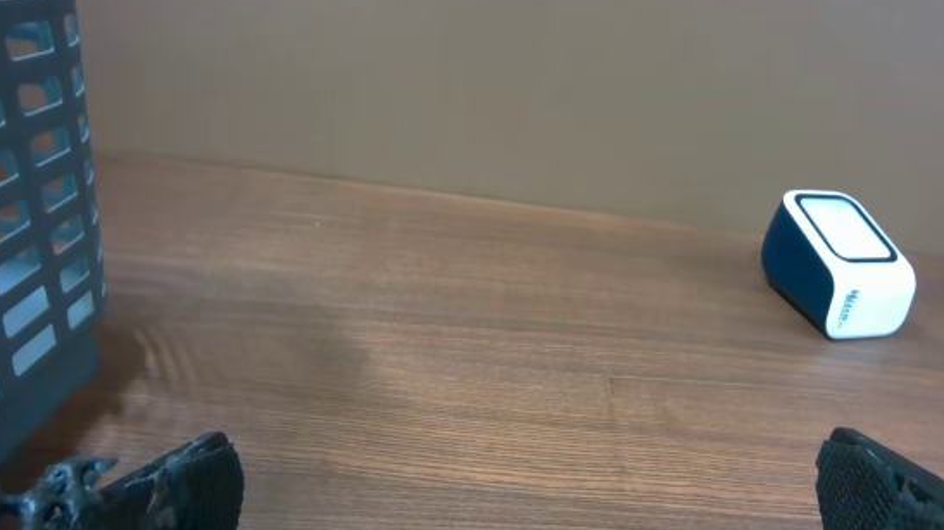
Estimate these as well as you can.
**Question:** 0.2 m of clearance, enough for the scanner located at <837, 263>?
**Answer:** yes

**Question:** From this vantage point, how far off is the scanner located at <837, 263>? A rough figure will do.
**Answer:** 46 cm

